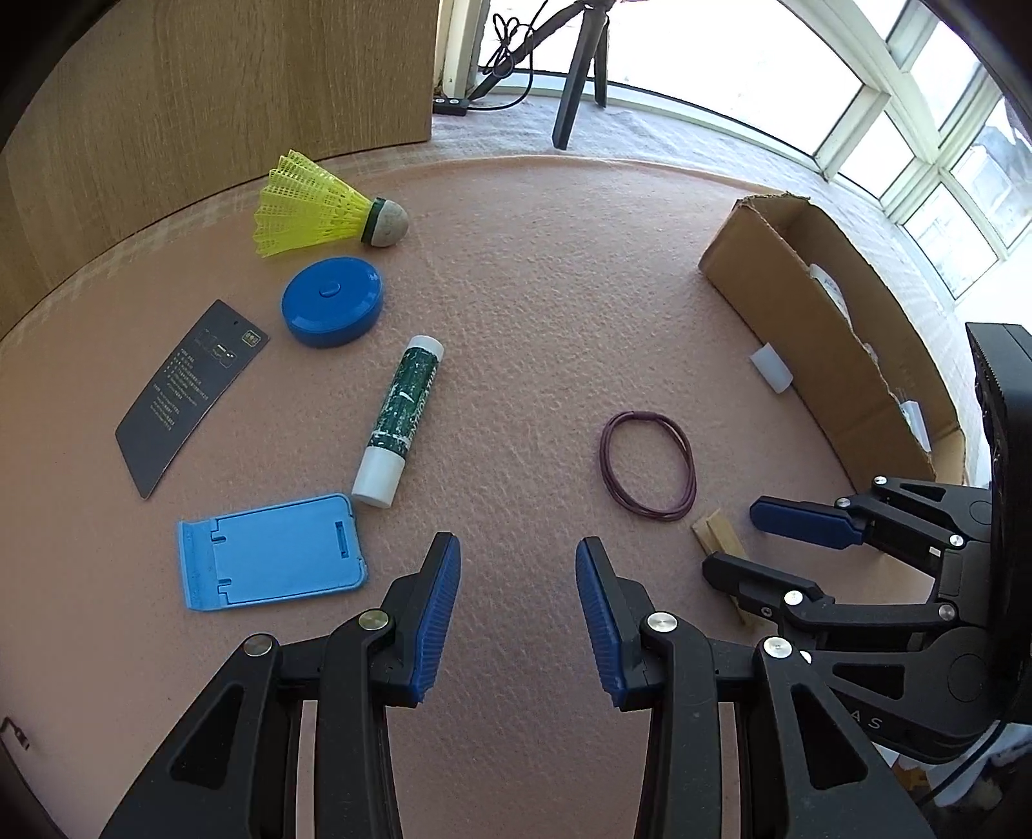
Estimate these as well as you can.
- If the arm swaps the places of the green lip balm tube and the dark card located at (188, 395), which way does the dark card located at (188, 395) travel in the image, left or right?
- Right.
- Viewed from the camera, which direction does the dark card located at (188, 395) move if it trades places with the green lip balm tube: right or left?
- Right.
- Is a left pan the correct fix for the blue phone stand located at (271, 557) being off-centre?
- Yes.
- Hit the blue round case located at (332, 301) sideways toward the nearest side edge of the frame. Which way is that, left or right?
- Left.
